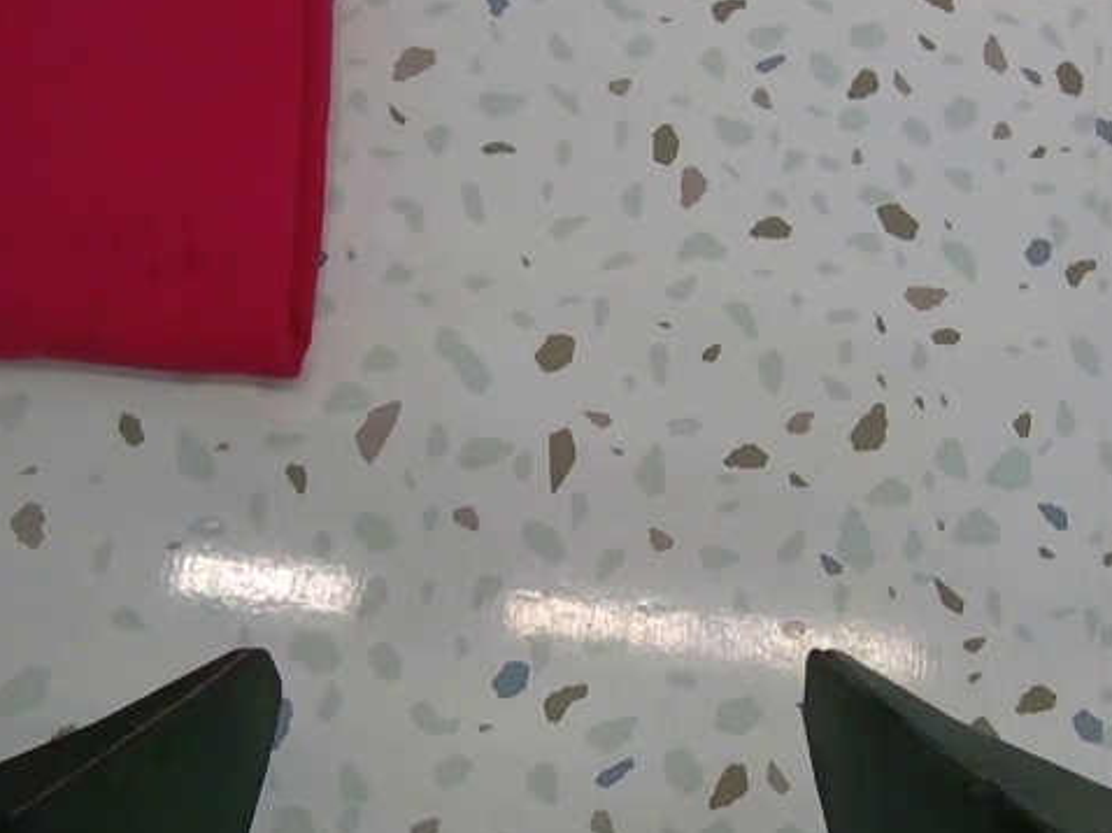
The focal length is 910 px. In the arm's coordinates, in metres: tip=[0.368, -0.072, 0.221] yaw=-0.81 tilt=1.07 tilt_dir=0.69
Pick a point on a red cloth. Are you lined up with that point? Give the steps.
Red cloth: at (77, 138)
Where the gripper would land if lowered straight down: (488, 701)
Offset right in the image: about -0.163 m
Offset up in the image: about 0.206 m
Image right, in the arm's axes = (cos(yaw), sin(yaw)) = (cos(-0.81), sin(-0.81)) = (0.689, -0.724)
Image up, in the arm's axes = (-sin(yaw), cos(yaw)) = (0.724, 0.689)
Move = offset right * image right + offset up * image up = -0.163 * (0.689, -0.724) + 0.206 * (0.724, 0.689) = (0.037, 0.260) m
Target = tip + move = (0.368, -0.072) + (0.037, 0.260) = (0.405, 0.188) m
Length of the move = sqrt(0.037^2 + 0.260^2) = 0.263 m
Lined up (within 0.02 m)? 0.263 >= 0.02, so no
